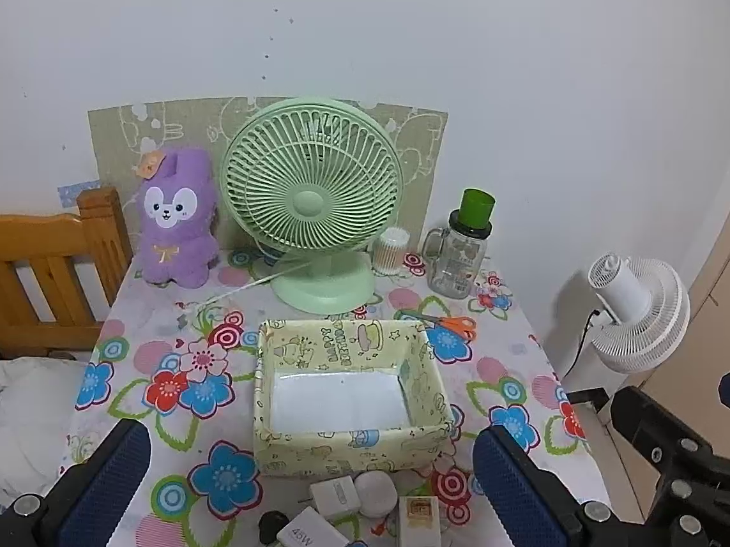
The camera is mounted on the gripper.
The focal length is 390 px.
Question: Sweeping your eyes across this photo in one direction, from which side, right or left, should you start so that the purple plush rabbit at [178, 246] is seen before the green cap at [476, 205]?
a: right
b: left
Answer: b: left

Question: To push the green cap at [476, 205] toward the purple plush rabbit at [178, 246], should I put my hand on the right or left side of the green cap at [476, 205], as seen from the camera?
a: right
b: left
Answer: a: right

